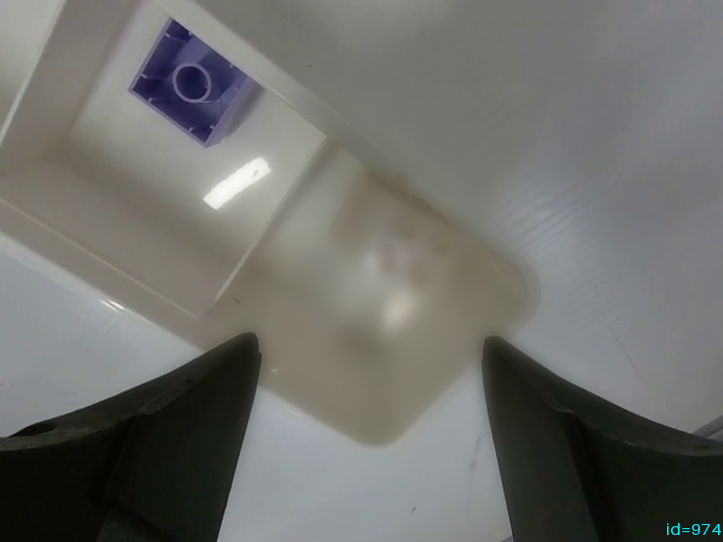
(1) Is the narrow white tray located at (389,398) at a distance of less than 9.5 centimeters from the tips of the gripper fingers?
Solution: Yes
